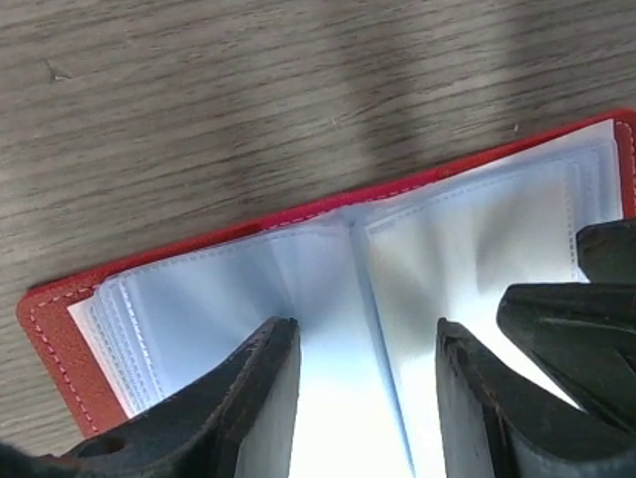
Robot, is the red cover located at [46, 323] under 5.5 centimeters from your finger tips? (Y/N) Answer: N.
